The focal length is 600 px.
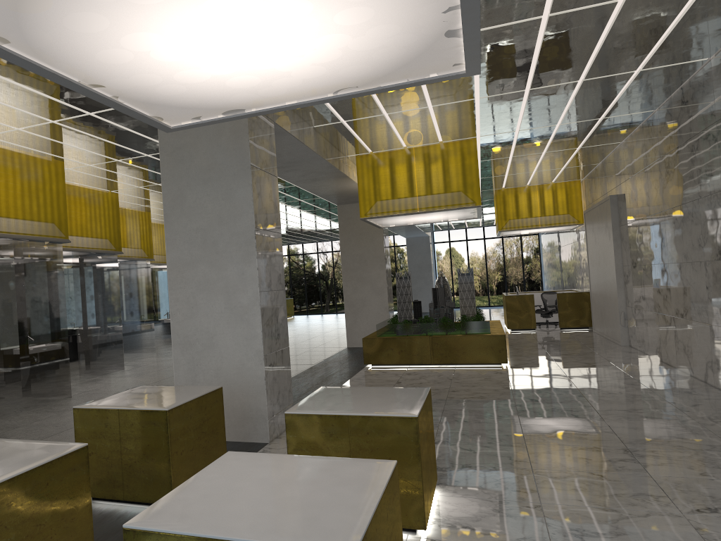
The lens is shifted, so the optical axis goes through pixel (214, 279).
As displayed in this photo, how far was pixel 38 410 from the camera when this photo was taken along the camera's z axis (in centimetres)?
1348

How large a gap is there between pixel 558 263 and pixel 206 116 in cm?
3309

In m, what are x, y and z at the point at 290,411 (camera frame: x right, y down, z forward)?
(0.76, 1.33, 6.09)

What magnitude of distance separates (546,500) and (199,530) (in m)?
4.85

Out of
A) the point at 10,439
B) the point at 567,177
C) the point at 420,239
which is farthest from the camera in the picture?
the point at 420,239

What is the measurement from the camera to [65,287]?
76.7ft

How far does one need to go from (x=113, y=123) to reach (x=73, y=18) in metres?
8.61

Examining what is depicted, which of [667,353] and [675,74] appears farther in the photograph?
[667,353]

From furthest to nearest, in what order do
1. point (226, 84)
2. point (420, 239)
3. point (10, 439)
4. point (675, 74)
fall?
point (420, 239) > point (675, 74) > point (10, 439) > point (226, 84)

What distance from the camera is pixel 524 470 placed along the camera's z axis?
7.32m

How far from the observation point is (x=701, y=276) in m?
11.7

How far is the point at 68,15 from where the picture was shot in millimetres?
3678

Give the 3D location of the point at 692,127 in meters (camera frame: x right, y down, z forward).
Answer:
(9.20, -2.92, 11.55)

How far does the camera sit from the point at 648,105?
13228mm

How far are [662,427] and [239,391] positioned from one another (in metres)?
6.27

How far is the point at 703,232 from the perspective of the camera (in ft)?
37.4

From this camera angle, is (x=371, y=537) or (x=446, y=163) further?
(x=446, y=163)

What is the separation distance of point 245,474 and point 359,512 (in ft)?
3.27

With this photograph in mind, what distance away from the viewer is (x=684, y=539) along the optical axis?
5.23m

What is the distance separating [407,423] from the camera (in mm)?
5575

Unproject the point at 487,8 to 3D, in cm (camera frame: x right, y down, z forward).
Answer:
(361, -357, 792)

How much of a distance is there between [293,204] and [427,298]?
21142mm

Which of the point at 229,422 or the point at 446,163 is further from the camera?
the point at 446,163
